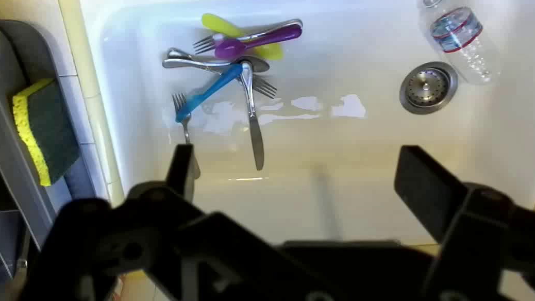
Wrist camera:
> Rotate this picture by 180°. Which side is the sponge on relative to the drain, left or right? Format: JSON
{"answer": "right"}
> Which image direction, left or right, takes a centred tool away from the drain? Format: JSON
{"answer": "left"}
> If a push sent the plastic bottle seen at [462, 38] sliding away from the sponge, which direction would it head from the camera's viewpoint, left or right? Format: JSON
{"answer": "right"}
